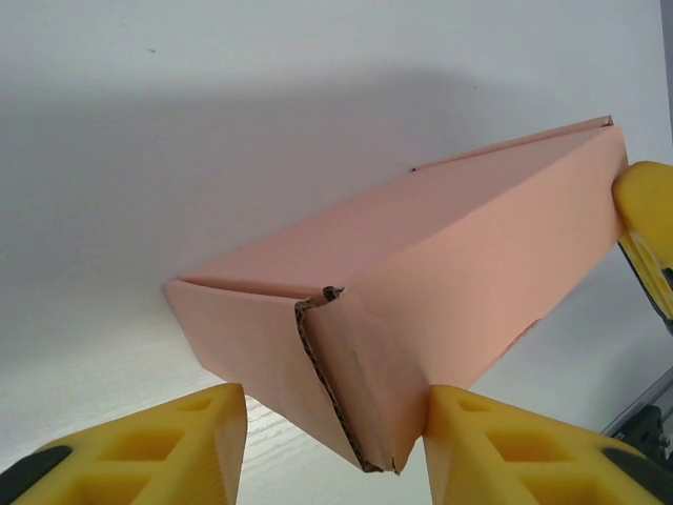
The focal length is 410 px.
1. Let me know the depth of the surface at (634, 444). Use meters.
About 0.348 m.
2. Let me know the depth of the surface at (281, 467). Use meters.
About 0.180 m.
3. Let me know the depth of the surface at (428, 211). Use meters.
About 0.121 m.
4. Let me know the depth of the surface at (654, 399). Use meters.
About 0.433 m.
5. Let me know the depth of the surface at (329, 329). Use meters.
About 0.077 m.
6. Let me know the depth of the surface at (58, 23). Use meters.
About 0.132 m.
